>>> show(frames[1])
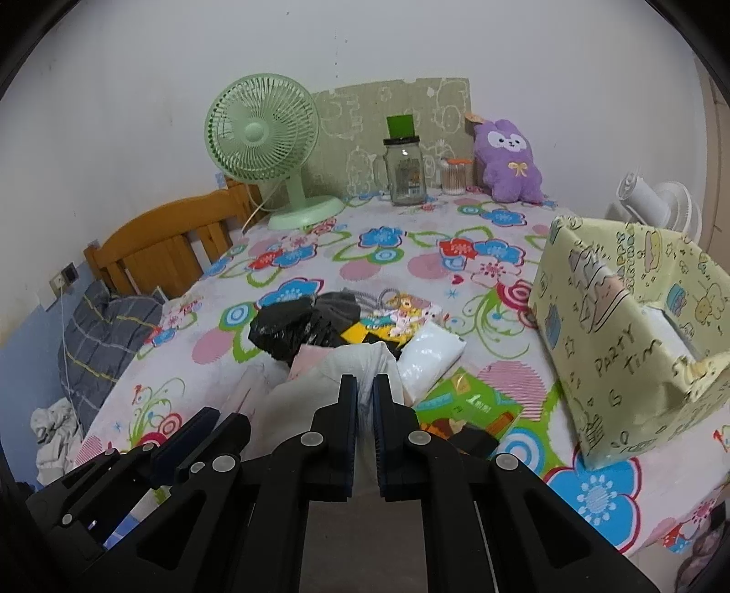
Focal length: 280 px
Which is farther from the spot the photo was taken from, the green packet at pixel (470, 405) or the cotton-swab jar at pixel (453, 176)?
cotton-swab jar
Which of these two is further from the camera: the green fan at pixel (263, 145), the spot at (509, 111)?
spot at (509, 111)
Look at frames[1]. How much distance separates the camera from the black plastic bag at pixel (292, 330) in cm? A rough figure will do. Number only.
20
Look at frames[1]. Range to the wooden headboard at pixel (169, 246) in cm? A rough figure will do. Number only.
74
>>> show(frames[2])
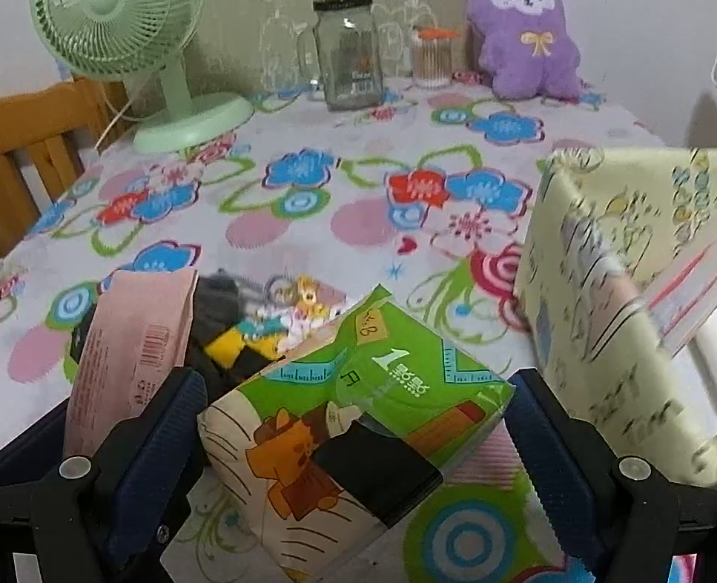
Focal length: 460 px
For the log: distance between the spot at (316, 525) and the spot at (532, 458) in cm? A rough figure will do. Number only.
5
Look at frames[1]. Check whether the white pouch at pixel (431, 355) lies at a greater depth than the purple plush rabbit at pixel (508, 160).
No.
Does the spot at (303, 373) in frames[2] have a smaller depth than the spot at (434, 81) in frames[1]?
Yes.
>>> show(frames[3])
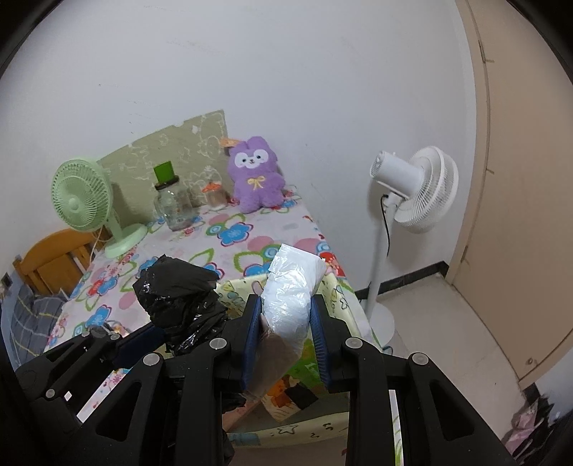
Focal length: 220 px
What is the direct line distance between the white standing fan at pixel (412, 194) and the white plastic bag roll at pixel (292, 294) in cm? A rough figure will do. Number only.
61
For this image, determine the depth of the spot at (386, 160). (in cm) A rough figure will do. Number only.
53
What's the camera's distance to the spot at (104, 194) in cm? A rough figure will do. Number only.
40
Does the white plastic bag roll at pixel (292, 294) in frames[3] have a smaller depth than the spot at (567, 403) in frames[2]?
Yes.
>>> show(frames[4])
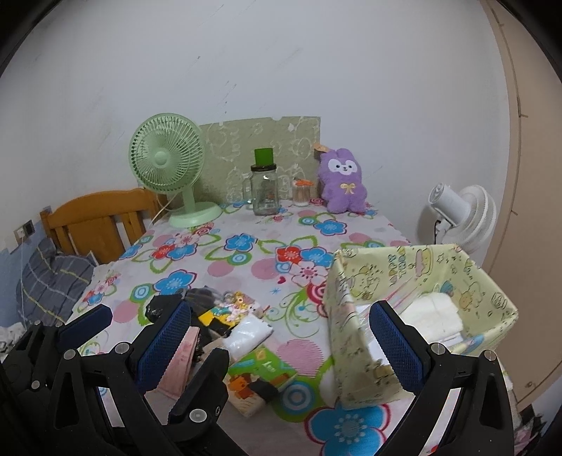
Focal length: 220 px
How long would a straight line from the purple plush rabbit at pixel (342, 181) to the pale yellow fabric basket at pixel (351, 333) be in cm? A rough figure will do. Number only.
51
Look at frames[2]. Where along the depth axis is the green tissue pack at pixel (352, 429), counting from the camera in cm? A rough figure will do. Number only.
10
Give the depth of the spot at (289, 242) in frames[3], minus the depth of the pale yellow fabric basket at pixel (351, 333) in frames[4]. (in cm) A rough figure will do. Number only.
28
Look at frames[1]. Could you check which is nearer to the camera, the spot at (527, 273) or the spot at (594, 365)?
spot at (594, 365)
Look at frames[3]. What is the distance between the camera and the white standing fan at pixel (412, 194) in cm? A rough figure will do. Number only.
56
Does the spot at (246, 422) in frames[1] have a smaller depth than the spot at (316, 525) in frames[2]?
No.
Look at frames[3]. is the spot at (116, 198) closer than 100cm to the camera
Yes.
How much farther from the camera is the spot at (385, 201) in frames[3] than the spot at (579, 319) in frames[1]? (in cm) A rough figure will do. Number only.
48
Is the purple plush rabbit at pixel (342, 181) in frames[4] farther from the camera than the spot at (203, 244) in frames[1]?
No.
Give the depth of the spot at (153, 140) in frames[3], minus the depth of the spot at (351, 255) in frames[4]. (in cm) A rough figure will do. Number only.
29
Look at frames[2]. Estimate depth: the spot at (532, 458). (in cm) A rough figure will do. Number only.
10
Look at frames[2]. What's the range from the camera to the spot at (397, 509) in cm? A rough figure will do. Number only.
9
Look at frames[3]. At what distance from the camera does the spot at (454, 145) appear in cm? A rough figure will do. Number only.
67
